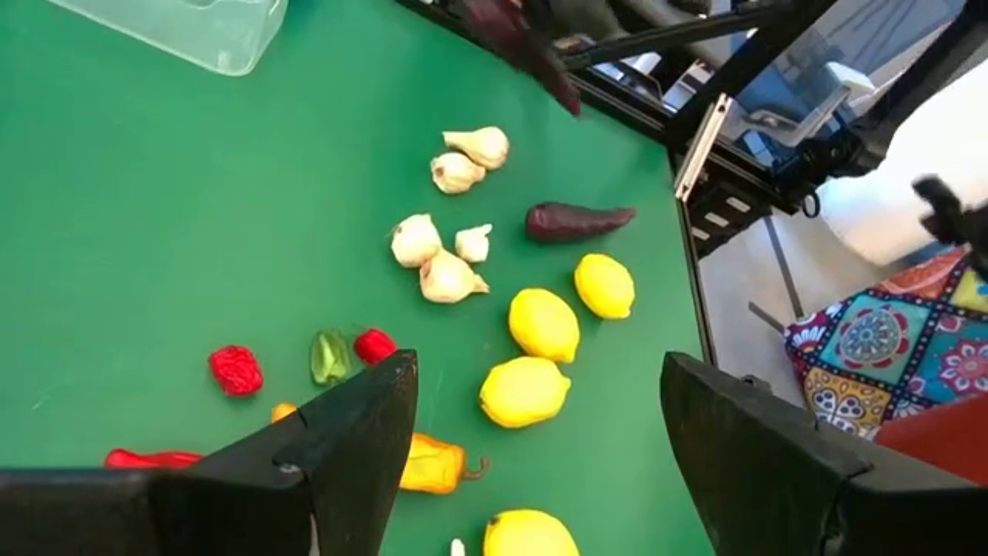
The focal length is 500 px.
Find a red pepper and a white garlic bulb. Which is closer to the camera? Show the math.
Red pepper: pixel (235, 365), depth ≈ 30.4 cm
White garlic bulb: pixel (457, 172), depth ≈ 47.7 cm
Comparison: 30.4 < 47.7
Closer to the camera: red pepper
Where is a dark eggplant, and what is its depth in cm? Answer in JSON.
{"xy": [561, 223], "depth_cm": 49.6}
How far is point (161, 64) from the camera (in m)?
0.410
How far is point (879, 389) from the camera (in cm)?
180.5
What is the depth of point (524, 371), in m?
0.374
